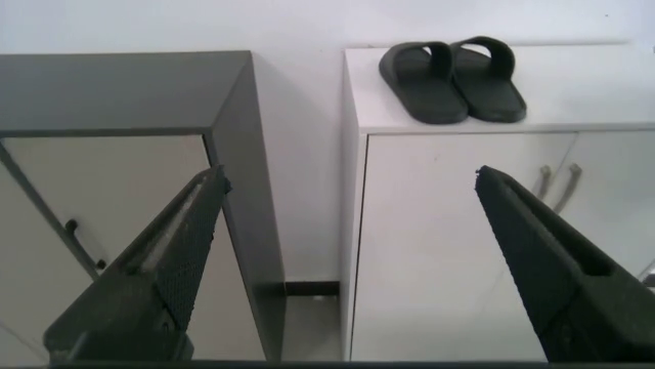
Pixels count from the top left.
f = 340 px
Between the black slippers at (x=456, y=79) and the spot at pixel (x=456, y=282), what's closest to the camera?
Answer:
The black slippers at (x=456, y=79)
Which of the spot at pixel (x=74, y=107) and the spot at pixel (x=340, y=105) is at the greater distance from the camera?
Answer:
The spot at pixel (x=340, y=105)
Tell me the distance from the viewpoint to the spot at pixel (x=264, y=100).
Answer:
About 0.543 m
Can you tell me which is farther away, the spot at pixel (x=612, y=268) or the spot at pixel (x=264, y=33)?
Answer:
The spot at pixel (x=264, y=33)
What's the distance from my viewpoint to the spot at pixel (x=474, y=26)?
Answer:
About 0.474 m
